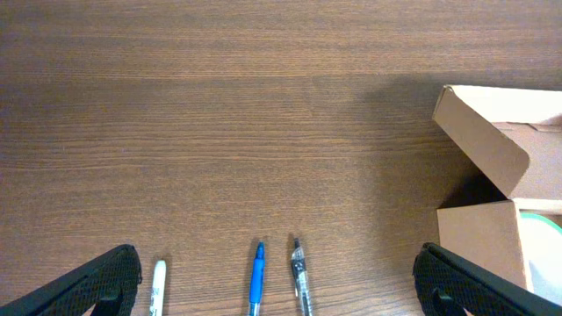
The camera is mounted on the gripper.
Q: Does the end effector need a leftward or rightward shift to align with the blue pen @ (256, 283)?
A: left
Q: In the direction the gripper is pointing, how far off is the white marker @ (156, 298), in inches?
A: around 4.5 in
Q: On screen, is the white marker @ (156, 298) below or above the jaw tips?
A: below
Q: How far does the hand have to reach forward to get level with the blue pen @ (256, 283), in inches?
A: around 5.0 in
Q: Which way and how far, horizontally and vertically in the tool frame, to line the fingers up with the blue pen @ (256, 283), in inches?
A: 1.0 in to the left; 6.4 in down
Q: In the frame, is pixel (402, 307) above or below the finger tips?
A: below
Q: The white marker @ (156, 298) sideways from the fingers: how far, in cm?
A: 12.1 cm to the left
